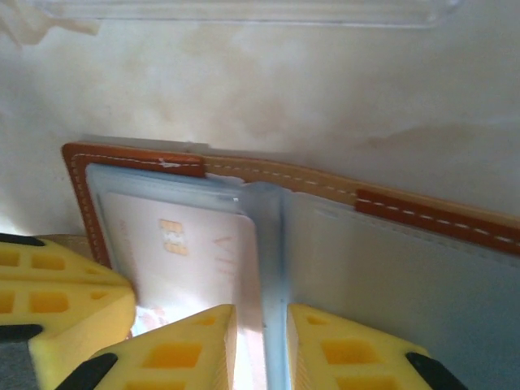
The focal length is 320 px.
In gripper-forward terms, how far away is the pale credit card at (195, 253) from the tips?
0.8 cm

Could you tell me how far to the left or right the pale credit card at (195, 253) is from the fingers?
left by 1.9 cm

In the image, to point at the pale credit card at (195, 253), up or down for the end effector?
up

